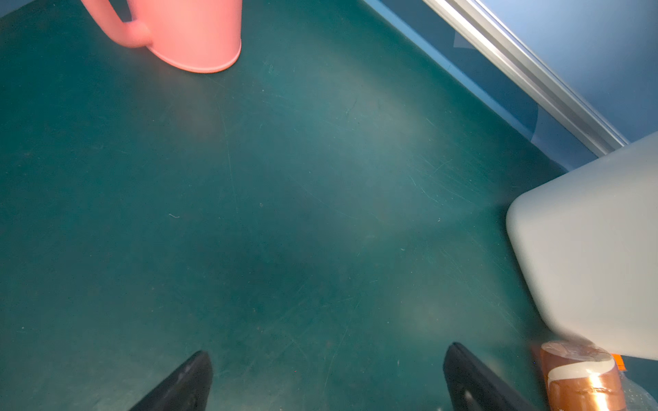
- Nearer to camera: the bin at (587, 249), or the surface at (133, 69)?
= surface at (133, 69)
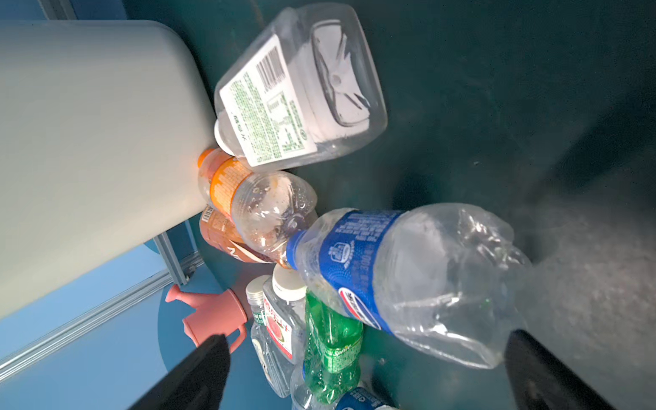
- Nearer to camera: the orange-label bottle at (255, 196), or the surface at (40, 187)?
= orange-label bottle at (255, 196)
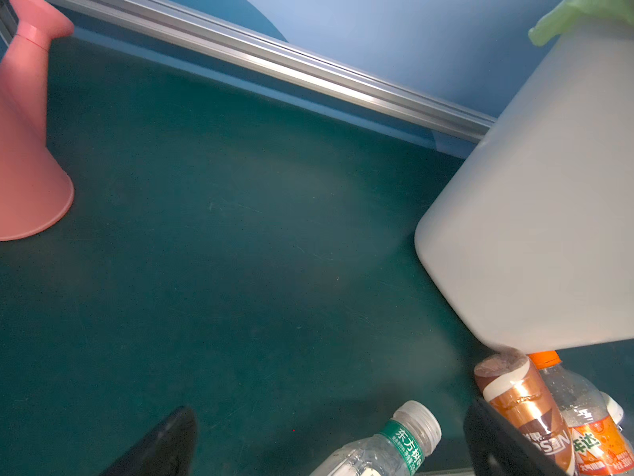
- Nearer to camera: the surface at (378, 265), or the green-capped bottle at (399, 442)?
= green-capped bottle at (399, 442)
